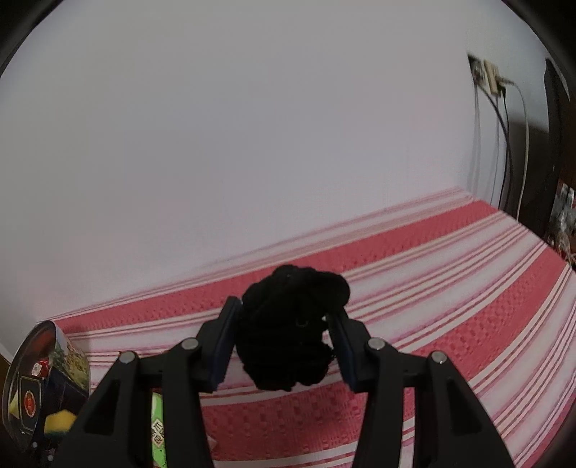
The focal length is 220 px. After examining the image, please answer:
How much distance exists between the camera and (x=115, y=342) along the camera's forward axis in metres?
0.170

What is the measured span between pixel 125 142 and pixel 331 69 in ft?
0.828

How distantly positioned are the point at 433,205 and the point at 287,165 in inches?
8.06

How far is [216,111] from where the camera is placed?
0.644 ft

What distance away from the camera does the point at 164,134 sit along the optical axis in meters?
0.193

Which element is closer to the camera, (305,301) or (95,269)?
(305,301)

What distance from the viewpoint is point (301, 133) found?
233 mm

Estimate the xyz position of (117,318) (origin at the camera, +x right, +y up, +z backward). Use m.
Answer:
(-0.204, -0.090, -0.203)

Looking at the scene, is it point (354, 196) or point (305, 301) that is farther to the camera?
point (354, 196)

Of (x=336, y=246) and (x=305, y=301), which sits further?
(x=336, y=246)

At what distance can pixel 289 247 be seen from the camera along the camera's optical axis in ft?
0.802

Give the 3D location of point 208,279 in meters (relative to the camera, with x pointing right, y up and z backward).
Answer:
(-0.081, -0.037, -0.227)

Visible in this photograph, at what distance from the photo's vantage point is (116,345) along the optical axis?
16.7cm

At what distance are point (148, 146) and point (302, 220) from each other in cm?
21.5

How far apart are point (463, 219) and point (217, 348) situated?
0.963ft

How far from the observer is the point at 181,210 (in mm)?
248

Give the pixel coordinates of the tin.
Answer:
[54,331]

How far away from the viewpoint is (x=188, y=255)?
279 millimetres
